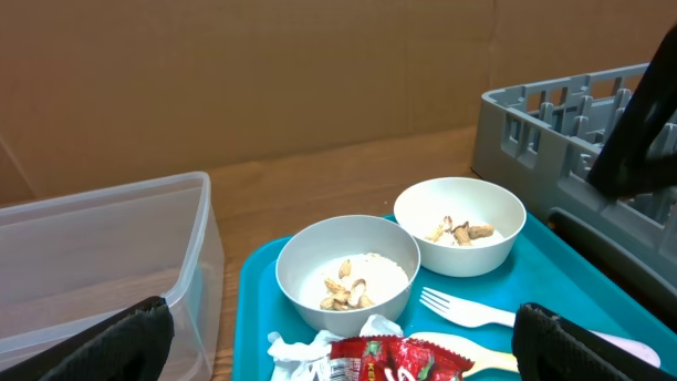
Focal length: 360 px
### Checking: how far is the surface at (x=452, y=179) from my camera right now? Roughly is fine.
0.39 m

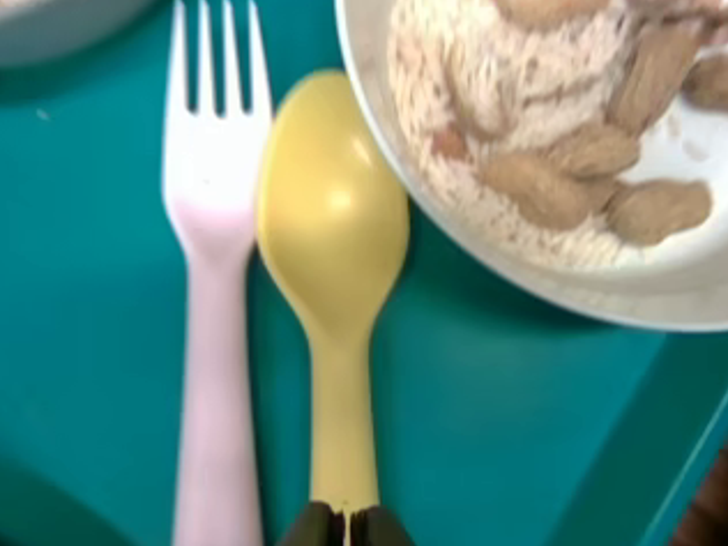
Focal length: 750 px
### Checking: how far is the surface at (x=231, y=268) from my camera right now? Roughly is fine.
0.16 m

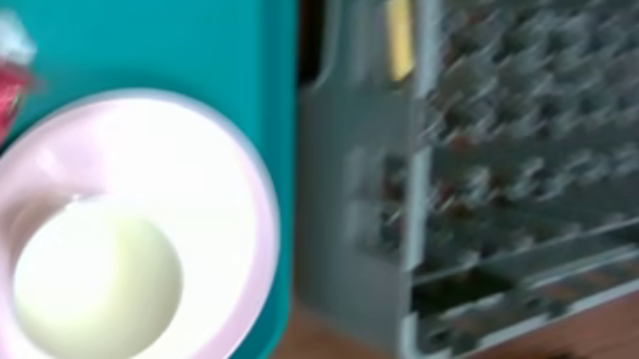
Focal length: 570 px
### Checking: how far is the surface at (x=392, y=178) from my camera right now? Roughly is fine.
0.33 m

